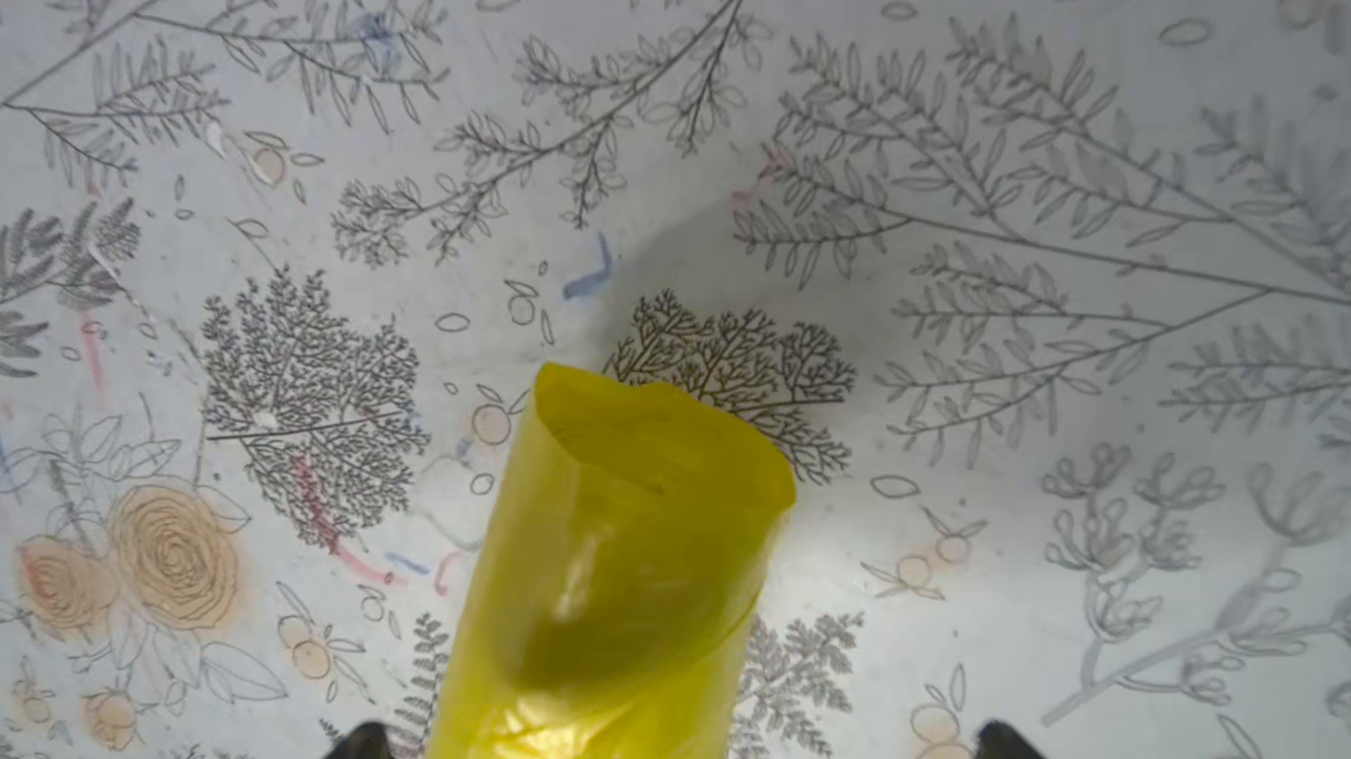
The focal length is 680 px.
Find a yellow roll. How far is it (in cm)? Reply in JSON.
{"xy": [614, 606], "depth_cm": 10.1}
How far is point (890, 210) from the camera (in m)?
0.128
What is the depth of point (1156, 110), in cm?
11.7
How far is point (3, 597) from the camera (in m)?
0.191
